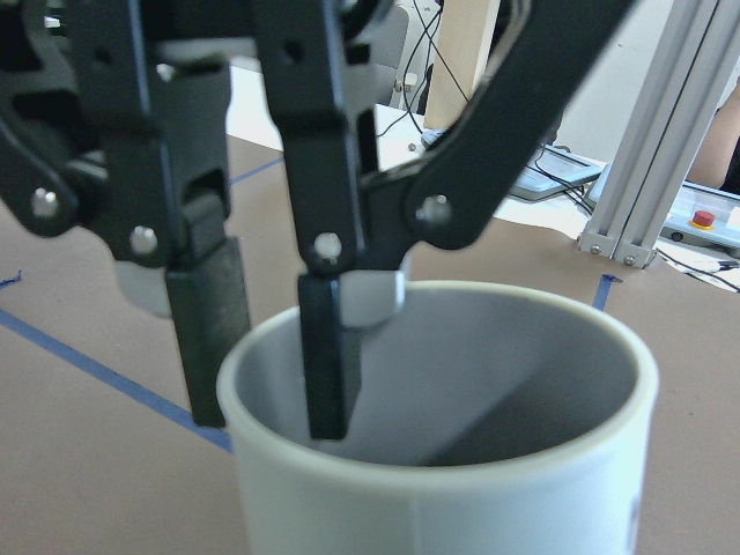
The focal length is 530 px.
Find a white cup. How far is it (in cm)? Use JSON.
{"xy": [497, 439], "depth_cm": 15.5}
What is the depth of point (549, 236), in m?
0.570
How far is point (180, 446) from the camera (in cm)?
29.5
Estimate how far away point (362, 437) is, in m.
0.157
